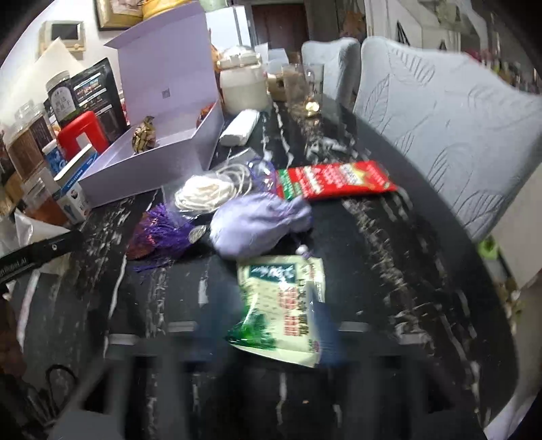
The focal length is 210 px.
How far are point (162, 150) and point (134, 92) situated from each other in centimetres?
29.0

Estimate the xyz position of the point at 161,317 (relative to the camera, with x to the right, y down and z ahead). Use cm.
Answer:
(-8.1, 6.7, 13.6)

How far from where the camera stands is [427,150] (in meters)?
0.243

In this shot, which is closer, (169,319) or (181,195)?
(169,319)

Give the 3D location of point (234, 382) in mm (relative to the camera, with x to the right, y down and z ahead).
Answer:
(-20, 94, 102)

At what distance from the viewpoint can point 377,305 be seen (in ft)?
0.403

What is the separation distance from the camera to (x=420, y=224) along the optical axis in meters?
0.162

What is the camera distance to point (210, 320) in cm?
13.3

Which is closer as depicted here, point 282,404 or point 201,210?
point 282,404

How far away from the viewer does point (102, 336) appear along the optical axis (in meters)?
0.123

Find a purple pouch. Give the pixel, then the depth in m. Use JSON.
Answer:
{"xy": [257, 223], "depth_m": 0.144}

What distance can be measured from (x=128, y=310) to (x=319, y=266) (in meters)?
0.164

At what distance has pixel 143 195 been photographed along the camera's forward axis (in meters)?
0.253

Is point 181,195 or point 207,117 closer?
point 181,195

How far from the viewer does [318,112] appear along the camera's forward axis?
0.372m

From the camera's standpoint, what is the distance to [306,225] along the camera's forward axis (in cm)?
16.2

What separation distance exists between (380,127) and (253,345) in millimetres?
442

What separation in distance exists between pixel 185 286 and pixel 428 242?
214mm
